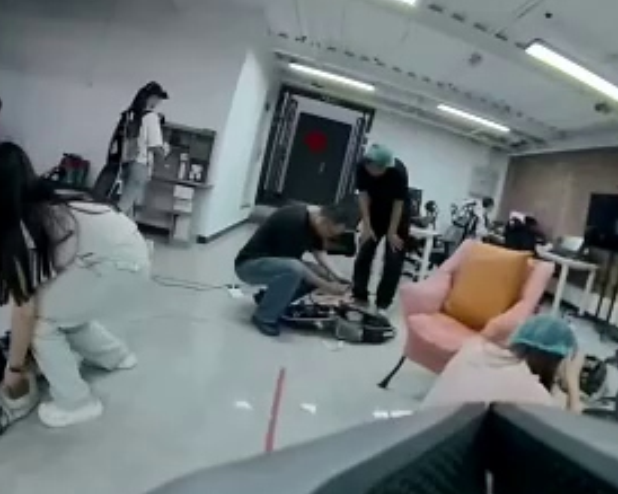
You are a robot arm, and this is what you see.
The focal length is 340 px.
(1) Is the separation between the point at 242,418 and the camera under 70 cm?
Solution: No
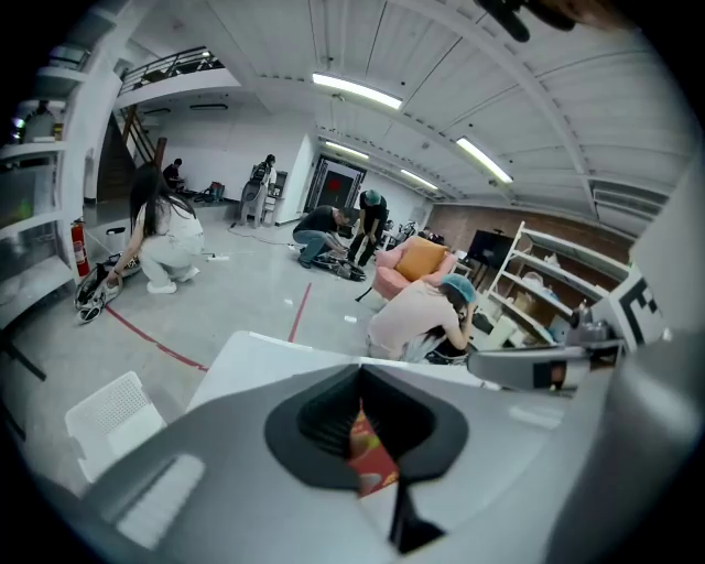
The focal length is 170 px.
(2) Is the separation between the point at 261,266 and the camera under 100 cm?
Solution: No
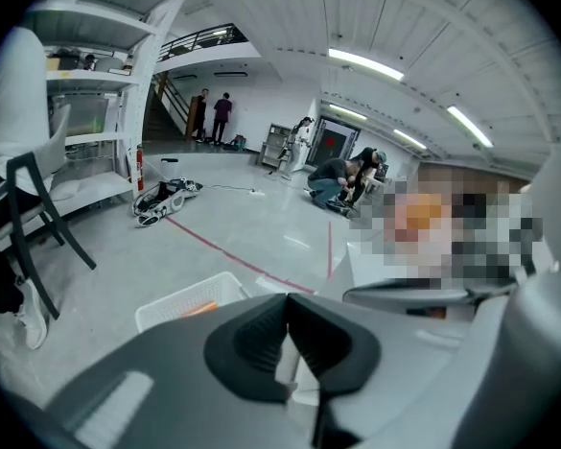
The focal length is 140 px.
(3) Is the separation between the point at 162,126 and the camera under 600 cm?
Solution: Yes
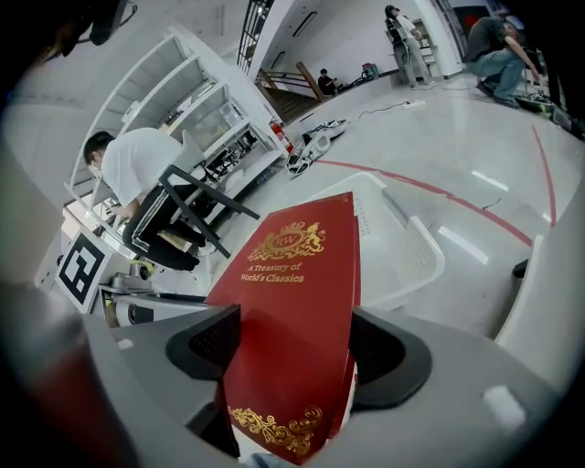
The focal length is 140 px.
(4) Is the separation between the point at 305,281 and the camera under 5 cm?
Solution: No
